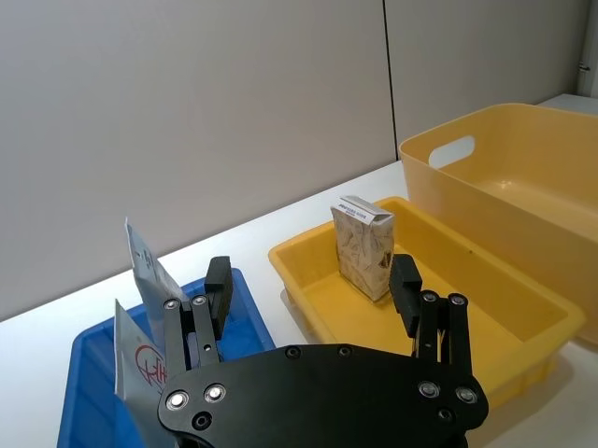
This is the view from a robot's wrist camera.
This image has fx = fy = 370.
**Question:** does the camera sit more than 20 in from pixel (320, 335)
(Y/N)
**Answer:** N

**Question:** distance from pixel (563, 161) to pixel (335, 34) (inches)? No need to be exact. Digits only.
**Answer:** 13

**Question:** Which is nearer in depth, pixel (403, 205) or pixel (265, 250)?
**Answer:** pixel (403, 205)

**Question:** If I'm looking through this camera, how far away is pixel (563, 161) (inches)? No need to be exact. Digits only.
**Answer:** 18

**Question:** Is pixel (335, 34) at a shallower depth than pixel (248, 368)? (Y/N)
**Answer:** N

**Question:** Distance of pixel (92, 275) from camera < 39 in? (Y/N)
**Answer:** Y

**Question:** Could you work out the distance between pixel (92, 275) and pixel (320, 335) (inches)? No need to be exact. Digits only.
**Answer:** 15

